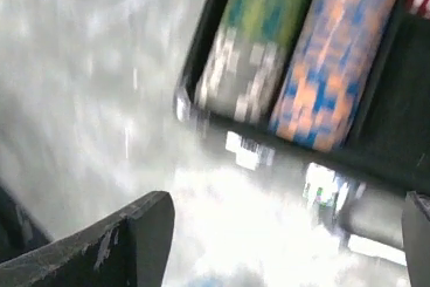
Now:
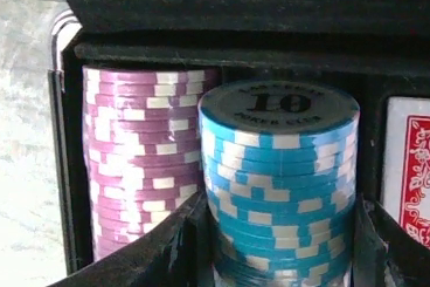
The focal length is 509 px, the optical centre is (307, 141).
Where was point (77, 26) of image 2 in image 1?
out of view
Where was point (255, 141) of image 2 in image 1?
out of view
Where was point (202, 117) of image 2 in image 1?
out of view
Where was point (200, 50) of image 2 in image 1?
out of view
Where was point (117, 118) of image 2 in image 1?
out of view
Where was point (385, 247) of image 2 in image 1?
on the gripper
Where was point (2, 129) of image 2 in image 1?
out of view
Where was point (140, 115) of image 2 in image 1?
out of view
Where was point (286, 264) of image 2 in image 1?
out of view
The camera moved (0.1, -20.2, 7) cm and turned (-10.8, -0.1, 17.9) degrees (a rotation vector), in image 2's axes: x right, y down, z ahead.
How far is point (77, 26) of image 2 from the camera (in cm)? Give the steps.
In image 1: out of view, so can't triangulate
Estimated depth: about 15.1 cm
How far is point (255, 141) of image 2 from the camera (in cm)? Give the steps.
In image 1: out of view, so can't triangulate
Estimated depth: about 11.0 cm
